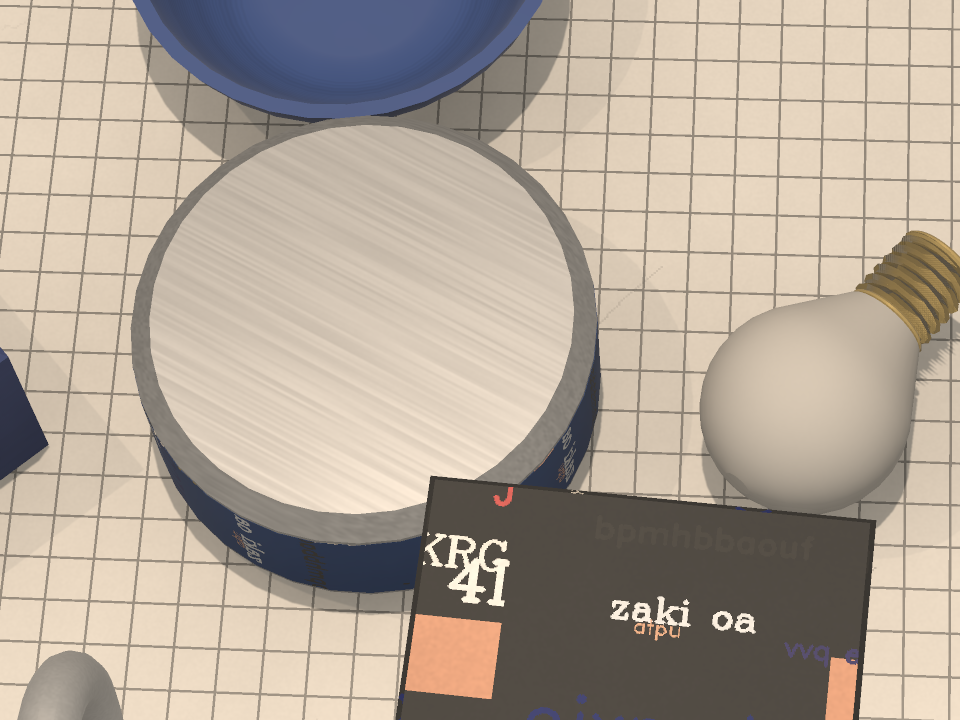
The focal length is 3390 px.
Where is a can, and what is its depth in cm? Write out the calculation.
Position in the image: (362, 343)
Opposite edges: (170, 474), (564, 214)
Size in pixels = √((564 - 170)² + (474 - 214)²) = 472 px
True size ≈ 8.6 cm
Distance = focal length × true size / size in pixels = 3390 × 8.6 / 472 = 61.8 cm
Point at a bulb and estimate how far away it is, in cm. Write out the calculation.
Position in the image: (828, 384)
Opposite edges: (805, 302), (895, 465)
Size in pixels = √((895 - 805)² + (465 - 302)²) = 186 px
True size ≈ 3.3 cm
Distance = focal length × true size / size in pixels = 3390 × 3.3 / 186 = 60.1 cm
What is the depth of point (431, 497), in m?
0.456
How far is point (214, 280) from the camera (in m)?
0.616
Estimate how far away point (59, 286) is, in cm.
65.6
